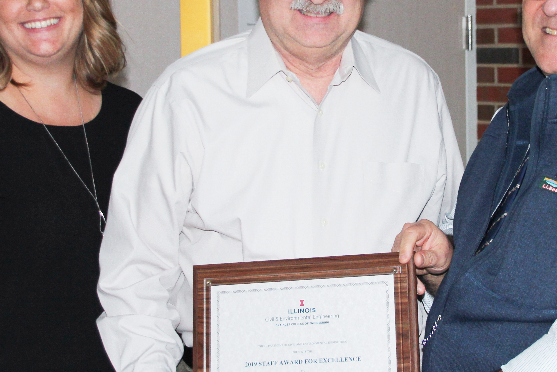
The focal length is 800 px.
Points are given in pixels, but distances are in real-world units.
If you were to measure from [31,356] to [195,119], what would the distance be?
2.25 feet

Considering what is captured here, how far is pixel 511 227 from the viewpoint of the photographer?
1636 millimetres

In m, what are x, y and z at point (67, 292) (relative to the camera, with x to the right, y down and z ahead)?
(-0.51, 0.26, 2.00)

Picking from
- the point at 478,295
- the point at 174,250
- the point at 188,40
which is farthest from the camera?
the point at 188,40

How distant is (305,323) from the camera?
174 cm

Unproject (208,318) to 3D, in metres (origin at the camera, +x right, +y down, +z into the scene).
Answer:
(-0.15, 0.29, 1.78)

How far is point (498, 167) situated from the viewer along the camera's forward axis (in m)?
1.89

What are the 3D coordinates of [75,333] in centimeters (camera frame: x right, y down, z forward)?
(-49, 36, 200)

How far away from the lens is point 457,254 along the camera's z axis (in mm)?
1812

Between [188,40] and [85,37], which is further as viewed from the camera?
[188,40]

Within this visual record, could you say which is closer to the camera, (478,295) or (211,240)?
(478,295)

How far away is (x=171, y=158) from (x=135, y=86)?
1.12 meters

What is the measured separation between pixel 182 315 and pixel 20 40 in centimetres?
80

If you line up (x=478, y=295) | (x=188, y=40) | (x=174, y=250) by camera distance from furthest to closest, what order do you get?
(x=188, y=40) > (x=174, y=250) > (x=478, y=295)

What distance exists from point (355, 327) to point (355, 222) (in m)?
0.35

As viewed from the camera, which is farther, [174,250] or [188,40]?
[188,40]

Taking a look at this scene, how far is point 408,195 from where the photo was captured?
2.05 m

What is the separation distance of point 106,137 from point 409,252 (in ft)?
2.97

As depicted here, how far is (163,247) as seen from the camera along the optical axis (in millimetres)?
1941

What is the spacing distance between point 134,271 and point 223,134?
15.4 inches

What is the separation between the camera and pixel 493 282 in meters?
1.63

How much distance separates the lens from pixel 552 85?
169cm

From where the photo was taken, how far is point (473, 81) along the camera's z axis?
4.42 m
